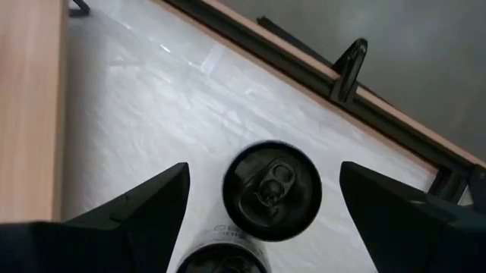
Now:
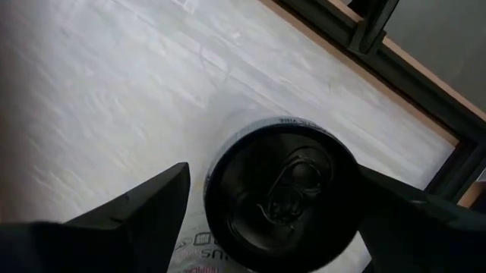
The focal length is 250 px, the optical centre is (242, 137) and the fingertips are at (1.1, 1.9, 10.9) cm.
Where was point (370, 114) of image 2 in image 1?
[356, 149]
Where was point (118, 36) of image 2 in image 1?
[156, 96]
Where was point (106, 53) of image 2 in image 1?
[147, 109]
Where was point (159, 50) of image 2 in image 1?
[185, 105]
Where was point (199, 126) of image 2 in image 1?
[217, 163]
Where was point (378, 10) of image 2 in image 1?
[349, 69]
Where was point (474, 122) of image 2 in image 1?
[446, 154]
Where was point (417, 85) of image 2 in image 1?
[391, 124]
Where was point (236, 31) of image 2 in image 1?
[244, 90]
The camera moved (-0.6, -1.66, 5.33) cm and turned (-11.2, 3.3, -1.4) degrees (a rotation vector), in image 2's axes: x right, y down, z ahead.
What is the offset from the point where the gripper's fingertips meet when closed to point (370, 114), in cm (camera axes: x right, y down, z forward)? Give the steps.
Match in image 1: (356, 149)
Lens distortion: small
Corrected for the turn = (356, 149) rotated by (11.2, -3.3, 1.4) degrees = (340, 103)
Parallax in x = 340 - 370 = -30 px
Pixels from centre = 340 - 242 = 98 px
Depth = (focal length * move right - pixels from centre * move ahead) / parallax = (250 * (-0.6) - 98 * 5.33) / (-30) = (-150 - 522.34) / (-30) = -672.34 / (-30) = 22.4 cm
Right of the camera = (x - centre x) * depth / focal length = (370 - 242) * 22.4 / 250 = 11.5 cm
Down from the camera = (y - centre y) * depth / focal length = (114 - 137) * 22.4 / 250 = -2.1 cm
Offset = (right, down, depth) - fingertips = (11.5, -2.1, 22.4) - (1.1, 1.9, 10.9) = (10.4, -4.0, 11.5) cm
Between the fingers? no
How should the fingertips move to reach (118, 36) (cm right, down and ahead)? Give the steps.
Match in image 1: (156, 96)
Lens distortion: small, but the point shifts too little to triangulate reliably
Depth by eye: about 21.4 cm
Right of the camera: about -10.7 cm
Down from the camera: about -8.8 cm
Offset = (right, down, depth) - fingertips = (-10.7, -8.8, 21.4) - (1.1, 1.9, 10.9) = (-11.8, -10.7, 10.5) cm
Between the fingers? no
